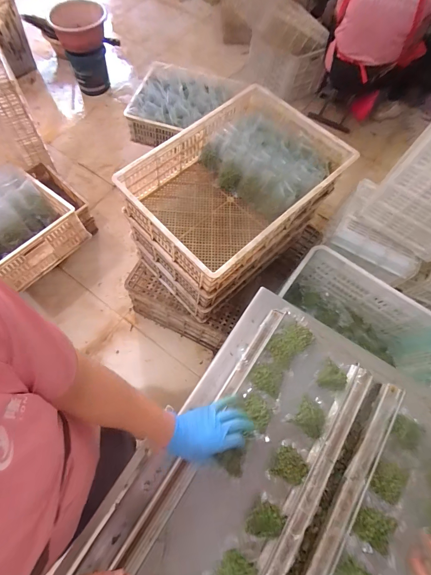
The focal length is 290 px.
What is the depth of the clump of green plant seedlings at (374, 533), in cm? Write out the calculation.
Endpoints: (355, 520), (391, 537)
True span ≈ 7.2 cm
Span in pixels = √((391 - 355)² + (537 - 520)²) = 40 px
Depth = focal length × true span / span in pixels = 290 × 7.2 / 40 = 52.2 cm
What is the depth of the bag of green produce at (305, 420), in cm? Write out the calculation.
Endpoints: (294, 414), (322, 432)
True span ≈ 6.8 cm
Span in pixels = √((322 - 294)² + (432 - 414)²) = 33 px
Depth = focal length × true span / span in pixels = 290 × 6.8 / 33 = 59.8 cm
